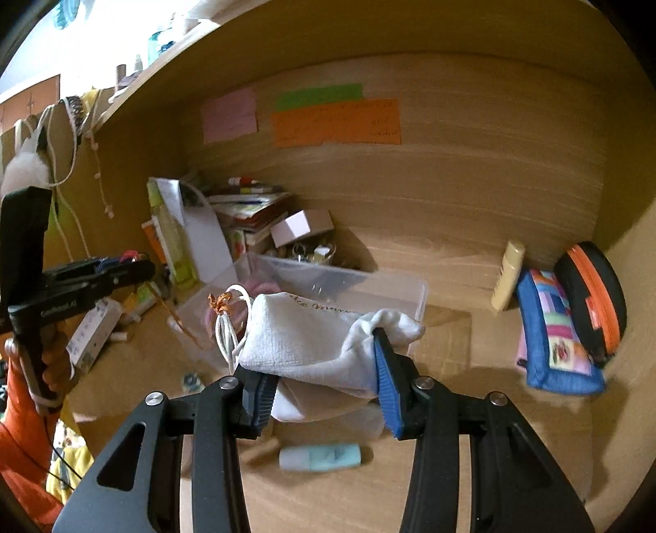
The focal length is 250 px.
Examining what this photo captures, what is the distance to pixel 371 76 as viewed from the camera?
0.842ft

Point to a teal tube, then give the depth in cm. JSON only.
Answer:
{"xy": [323, 456], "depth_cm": 17.5}

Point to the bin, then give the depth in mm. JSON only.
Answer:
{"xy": [352, 282], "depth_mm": 306}

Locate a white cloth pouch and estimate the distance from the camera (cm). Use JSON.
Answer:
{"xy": [311, 340], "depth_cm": 10.2}

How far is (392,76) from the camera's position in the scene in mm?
246

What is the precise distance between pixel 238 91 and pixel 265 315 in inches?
16.95

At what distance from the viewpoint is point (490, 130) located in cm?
22.8

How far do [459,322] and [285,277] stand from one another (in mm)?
251

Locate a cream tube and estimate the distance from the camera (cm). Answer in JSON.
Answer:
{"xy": [509, 274], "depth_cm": 26.5}

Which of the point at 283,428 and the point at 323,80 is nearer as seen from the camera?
the point at 283,428

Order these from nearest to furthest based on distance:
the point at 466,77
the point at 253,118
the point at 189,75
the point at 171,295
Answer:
1. the point at 466,77
2. the point at 189,75
3. the point at 253,118
4. the point at 171,295

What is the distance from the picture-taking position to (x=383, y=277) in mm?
281

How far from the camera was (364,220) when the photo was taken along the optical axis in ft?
1.265

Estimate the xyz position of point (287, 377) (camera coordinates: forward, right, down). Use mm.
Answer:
(89, -14, 39)

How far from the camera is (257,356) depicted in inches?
3.52

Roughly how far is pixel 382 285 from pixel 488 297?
19.0 centimetres

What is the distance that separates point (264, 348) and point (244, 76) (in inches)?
15.84

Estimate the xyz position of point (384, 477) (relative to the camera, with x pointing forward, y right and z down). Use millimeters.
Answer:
(160, 52, 176)

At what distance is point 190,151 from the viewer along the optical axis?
46.1cm

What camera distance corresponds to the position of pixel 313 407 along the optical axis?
98mm

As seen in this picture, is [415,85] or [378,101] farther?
[378,101]
